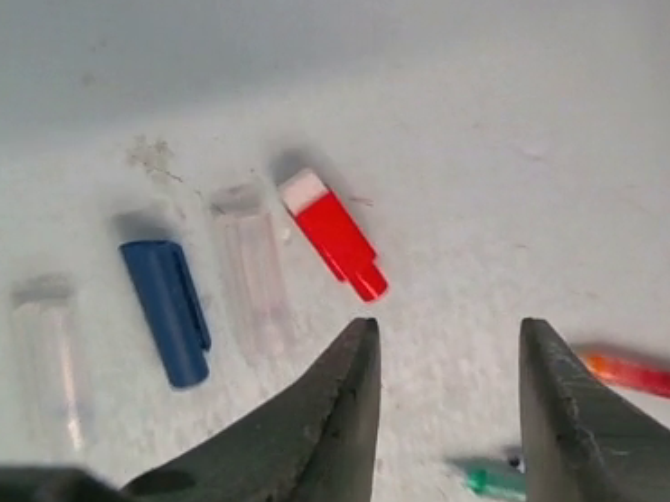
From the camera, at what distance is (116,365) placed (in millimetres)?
222

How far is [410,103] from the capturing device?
21.9 cm

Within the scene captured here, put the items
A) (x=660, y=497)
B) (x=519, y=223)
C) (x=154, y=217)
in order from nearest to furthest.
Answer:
(x=660, y=497)
(x=154, y=217)
(x=519, y=223)

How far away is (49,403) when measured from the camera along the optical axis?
22.1 centimetres

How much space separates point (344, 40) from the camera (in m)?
0.211

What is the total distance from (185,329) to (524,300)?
0.103m

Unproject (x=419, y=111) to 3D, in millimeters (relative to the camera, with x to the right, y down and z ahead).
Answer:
(25, -40, 220)

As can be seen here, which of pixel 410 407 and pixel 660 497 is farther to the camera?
pixel 410 407

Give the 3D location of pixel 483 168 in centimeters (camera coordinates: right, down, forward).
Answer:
(4.4, -2.5, 22.8)

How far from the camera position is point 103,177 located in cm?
20.9

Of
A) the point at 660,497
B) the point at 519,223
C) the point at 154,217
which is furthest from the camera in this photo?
the point at 519,223

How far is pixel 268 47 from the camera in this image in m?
0.208

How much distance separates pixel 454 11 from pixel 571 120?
0.050 m

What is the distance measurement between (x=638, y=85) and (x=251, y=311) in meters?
0.136

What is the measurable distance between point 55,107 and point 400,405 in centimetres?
12.8

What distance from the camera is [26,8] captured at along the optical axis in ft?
0.643

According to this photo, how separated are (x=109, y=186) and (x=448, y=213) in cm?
9.3

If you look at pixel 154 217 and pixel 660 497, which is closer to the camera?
pixel 660 497

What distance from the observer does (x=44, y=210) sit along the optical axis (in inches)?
8.20

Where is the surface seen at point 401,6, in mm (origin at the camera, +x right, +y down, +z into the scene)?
(19, -67, 211)

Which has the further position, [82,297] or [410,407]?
[410,407]

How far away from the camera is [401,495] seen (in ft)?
0.821

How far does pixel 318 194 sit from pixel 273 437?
0.409ft
